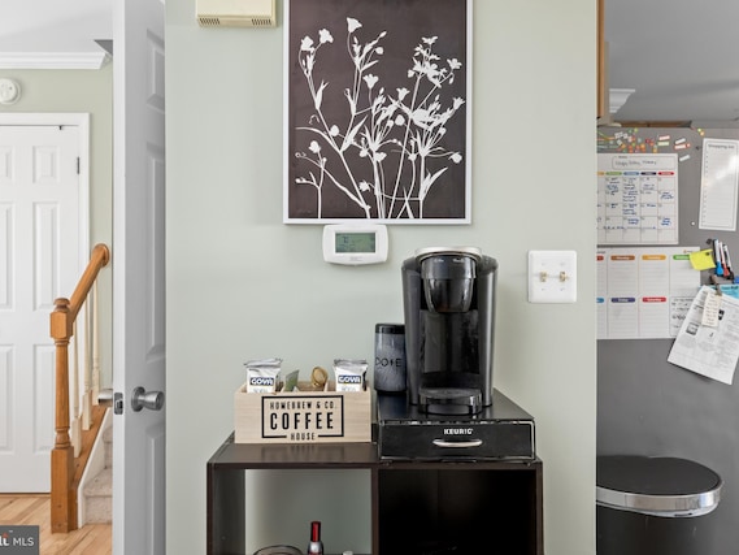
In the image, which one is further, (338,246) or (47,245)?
(47,245)

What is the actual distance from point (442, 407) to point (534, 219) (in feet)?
1.98

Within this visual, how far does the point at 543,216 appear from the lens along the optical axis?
59.9 inches

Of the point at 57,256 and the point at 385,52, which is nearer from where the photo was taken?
the point at 385,52

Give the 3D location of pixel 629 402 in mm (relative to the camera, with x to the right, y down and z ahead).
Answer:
(840, 403, 1880)

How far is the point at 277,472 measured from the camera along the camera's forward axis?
5.00 feet

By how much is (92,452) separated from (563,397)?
2798 millimetres

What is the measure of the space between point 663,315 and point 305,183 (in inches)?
47.9

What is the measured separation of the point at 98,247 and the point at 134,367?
2222 mm

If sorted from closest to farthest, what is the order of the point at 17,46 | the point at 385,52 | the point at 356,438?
the point at 356,438 < the point at 385,52 < the point at 17,46

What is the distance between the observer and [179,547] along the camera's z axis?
1511mm

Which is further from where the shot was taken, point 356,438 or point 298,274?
point 298,274

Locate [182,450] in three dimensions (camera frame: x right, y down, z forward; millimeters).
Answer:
(-487, 450, 1505)

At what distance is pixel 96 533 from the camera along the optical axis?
306 centimetres

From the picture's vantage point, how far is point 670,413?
1871 millimetres

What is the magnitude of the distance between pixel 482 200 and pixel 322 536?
0.98 m

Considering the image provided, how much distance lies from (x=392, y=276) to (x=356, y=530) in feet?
2.22

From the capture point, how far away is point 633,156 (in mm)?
1826

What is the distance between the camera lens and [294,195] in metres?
1.49

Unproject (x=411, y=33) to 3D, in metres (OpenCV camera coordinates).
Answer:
(0.11, -0.63, 1.49)

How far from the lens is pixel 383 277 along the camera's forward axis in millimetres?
1520

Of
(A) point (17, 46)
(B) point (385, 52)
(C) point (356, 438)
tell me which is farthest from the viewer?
(A) point (17, 46)

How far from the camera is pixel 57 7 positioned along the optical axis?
2.83 meters
